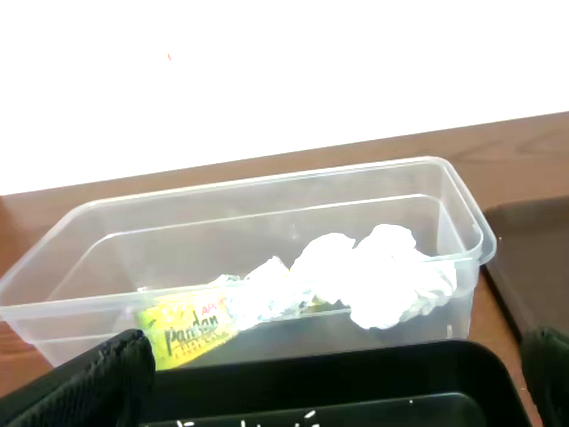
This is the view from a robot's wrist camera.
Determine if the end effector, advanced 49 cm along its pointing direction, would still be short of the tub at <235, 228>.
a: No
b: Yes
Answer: a
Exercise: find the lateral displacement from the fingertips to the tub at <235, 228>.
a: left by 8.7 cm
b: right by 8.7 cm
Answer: a
